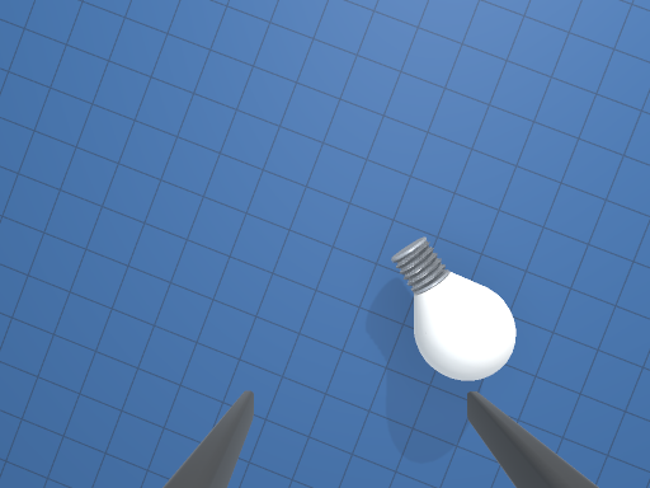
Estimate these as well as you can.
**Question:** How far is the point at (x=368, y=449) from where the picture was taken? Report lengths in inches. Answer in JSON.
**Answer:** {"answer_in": 11.8}

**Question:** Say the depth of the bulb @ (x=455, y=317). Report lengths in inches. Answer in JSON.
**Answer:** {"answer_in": 9.6}

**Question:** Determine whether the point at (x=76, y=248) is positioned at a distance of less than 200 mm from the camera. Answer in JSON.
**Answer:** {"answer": false}

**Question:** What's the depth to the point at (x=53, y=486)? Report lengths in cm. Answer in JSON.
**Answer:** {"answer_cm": 30.5}

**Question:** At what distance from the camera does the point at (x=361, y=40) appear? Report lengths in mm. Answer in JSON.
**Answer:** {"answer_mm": 297}

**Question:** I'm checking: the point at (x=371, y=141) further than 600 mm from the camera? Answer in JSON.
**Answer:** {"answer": false}

